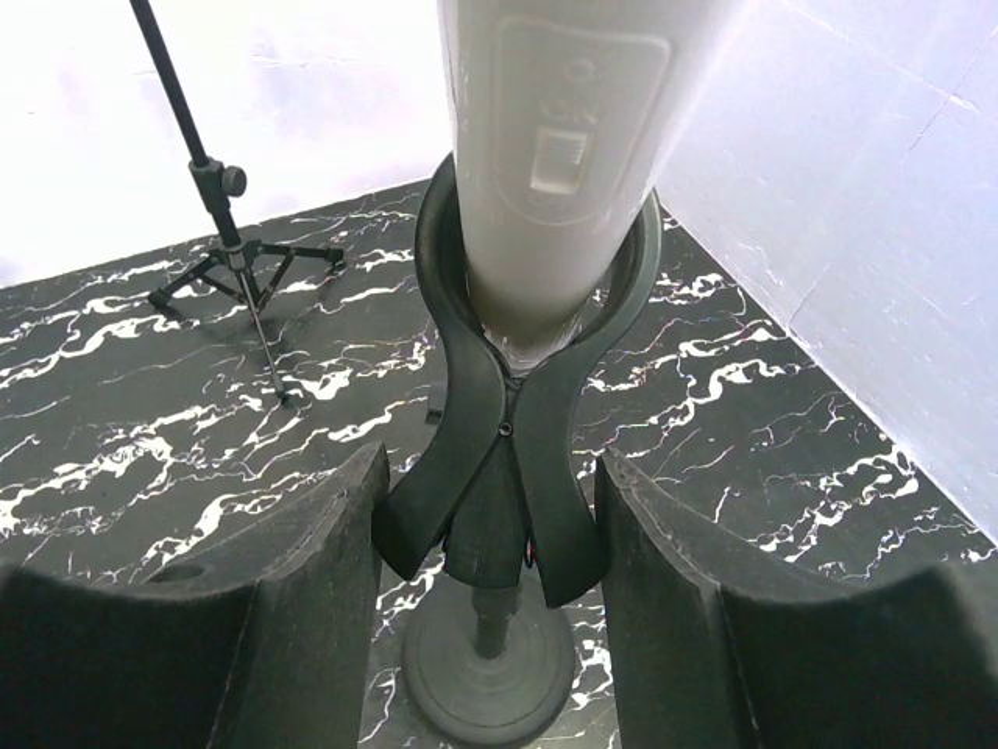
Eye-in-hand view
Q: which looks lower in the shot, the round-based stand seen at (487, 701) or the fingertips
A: the round-based stand seen at (487, 701)
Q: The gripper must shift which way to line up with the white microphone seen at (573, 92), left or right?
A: right
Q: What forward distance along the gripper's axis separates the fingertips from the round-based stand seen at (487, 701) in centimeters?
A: 1.4
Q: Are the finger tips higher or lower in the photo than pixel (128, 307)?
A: lower
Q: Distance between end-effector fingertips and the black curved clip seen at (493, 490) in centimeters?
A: 2.1
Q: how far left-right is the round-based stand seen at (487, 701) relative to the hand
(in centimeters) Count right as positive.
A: -0.6
